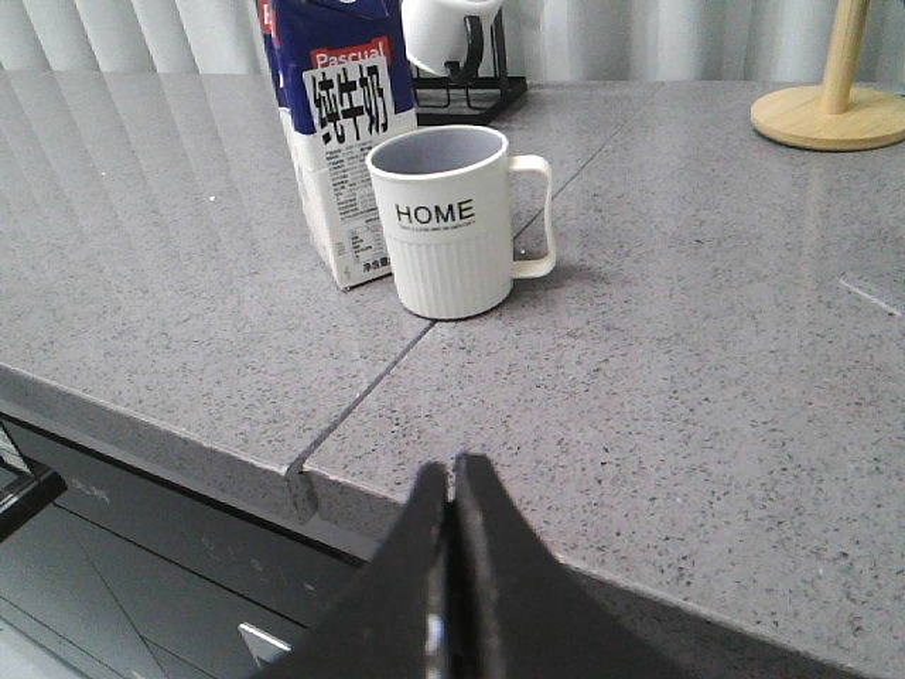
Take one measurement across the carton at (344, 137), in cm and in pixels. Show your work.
Real size ≈ 7.8 cm
Edge pixels: (290, 146), (415, 127)
Apparent size = √((415 - 290)² + (146 - 127)²) = 126 px
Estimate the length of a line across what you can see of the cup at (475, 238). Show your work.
Real size ≈ 11.2 cm
Edge pixels: (449, 127), (491, 305)
Apparent size = √((491 - 449)² + (305 - 127)²) = 183 px
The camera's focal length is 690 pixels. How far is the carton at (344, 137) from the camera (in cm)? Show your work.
Depth = focal length × real size / apparent size = 690 × 7.8 / 126 = 42.7 cm
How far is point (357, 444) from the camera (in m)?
0.35
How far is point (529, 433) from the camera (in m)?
0.34
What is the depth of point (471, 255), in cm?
39.8
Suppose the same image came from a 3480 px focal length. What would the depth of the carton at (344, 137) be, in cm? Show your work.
Depth = focal length × real size / apparent size = 3480 × 7.8 / 126 = 215.4 cm
